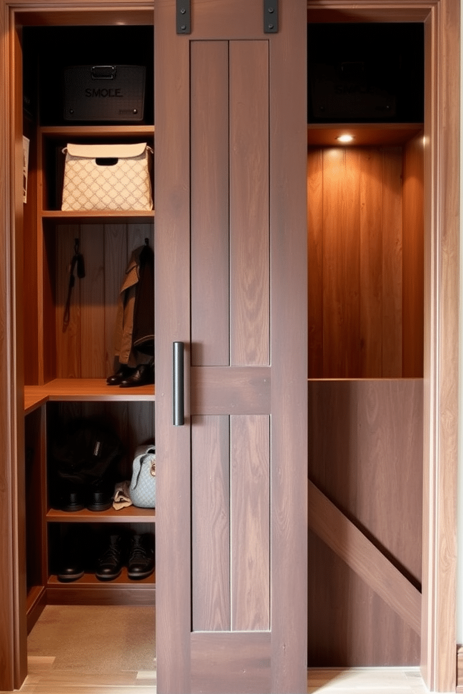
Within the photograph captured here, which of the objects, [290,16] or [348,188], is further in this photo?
[348,188]

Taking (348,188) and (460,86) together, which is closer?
(460,86)

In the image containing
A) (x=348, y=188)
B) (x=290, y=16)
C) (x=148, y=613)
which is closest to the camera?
(x=290, y=16)

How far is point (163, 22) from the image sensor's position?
2023 millimetres

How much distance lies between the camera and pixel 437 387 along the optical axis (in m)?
2.16

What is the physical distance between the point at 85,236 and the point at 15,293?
990 millimetres

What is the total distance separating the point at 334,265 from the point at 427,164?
1.26 meters

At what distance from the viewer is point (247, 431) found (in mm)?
2116

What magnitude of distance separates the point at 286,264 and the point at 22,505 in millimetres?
1190

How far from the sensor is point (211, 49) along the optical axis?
6.66ft

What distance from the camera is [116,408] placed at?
3128 millimetres

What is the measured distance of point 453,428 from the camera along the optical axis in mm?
2157

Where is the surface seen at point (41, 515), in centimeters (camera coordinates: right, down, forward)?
(-78, 70, 279)

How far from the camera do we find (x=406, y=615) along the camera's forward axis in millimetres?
2328

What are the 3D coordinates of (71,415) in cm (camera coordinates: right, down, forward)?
(-74, 32, 313)

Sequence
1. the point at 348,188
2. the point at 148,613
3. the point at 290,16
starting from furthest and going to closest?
the point at 348,188 > the point at 148,613 > the point at 290,16

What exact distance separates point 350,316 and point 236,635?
5.86 ft

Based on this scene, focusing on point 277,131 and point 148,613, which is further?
point 148,613

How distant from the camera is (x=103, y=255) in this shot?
10.2ft

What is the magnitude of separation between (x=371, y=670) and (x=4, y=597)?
49.7 inches

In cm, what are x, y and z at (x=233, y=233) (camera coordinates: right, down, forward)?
(1, -35, 207)

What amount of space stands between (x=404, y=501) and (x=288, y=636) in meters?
0.59

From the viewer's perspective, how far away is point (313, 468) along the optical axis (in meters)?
2.31
